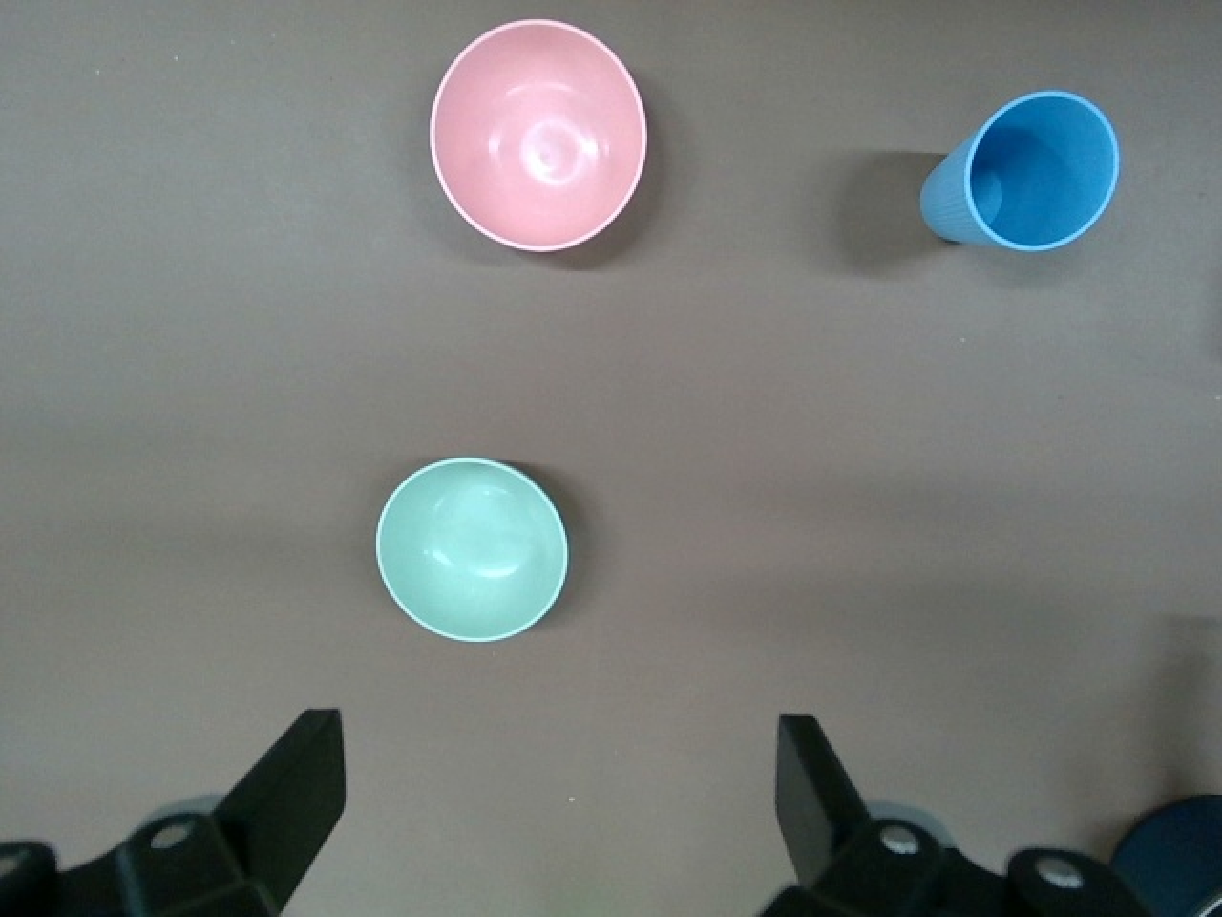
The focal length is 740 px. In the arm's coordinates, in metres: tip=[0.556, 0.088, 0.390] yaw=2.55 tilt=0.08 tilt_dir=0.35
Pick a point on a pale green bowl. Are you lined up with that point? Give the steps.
Pale green bowl: pixel (472, 545)
Spot straight below the gripper: (622, 445)
Gap right in the picture ~ -0.113 m
Gap up in the picture ~ -0.075 m
Picture right, in the arm's axes = (cos(yaw), sin(yaw)) = (cos(2.55), sin(2.55)) = (-0.830, 0.558)
Picture up, in the arm's axes = (-sin(yaw), cos(yaw)) = (-0.558, -0.830)
Move = gap right * picture right + gap up * picture up = -0.113 * (-0.830, 0.558) + (-0.075) * (-0.558, -0.830) = (0.136, -0.001) m
New position = tip + move = (0.556, 0.088) + (0.136, -0.001) = (0.692, 0.087) m
Length of the move = sqrt(0.136**2 + (-0.001)**2) = 0.136 m
Lined up (within 0.02 m)? 0.136 >= 0.02, so no
